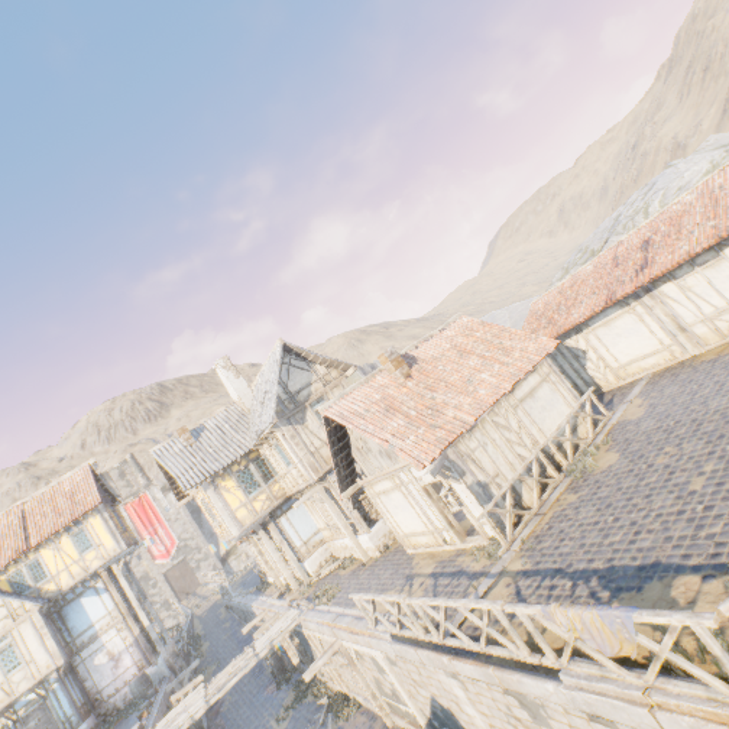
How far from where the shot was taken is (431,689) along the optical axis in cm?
1206

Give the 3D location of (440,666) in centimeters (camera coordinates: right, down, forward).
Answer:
(161, 646, 1065)

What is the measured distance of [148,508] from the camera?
5937 cm

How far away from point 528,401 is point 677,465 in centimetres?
485

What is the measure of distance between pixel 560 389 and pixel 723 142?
24495 mm

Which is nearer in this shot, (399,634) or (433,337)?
(399,634)

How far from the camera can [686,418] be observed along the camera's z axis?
12.5 m

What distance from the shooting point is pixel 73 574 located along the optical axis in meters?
26.1

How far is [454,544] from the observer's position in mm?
15077

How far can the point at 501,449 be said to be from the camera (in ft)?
46.2

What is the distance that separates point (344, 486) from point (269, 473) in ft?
25.3

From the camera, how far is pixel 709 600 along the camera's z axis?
7.12 m

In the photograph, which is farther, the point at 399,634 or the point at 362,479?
the point at 362,479

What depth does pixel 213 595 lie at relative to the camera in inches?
1696

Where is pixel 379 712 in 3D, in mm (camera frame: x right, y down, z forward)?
(438, 10979, 15733)

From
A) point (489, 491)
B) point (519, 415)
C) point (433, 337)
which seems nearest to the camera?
point (489, 491)

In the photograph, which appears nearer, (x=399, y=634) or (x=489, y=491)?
(x=399, y=634)

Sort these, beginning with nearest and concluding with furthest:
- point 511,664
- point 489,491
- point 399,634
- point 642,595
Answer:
point 642,595 < point 511,664 < point 399,634 < point 489,491

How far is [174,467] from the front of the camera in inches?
905

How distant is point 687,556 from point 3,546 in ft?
105

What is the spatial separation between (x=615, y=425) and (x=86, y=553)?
90.7 ft

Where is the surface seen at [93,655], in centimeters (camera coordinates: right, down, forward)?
(-1471, 1563, 2589)

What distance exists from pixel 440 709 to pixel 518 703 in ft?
13.5
